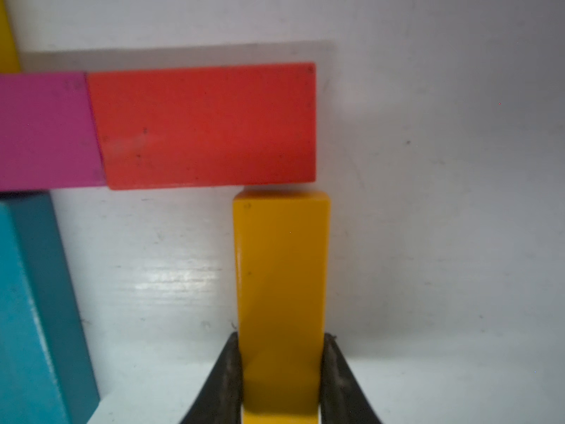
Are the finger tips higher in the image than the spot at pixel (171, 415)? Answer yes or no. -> Yes.
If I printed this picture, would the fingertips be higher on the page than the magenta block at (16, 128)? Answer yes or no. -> No.
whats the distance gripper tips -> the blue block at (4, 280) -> ~10.0 centimetres.
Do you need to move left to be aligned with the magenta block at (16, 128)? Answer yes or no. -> Yes.
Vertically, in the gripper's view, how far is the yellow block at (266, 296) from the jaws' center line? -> Up 3.1 centimetres.
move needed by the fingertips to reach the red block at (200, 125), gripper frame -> Left 2.6 centimetres / up 7.8 centimetres / forward 0.8 centimetres.
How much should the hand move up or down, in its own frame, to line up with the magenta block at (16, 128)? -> Up 7.7 centimetres.
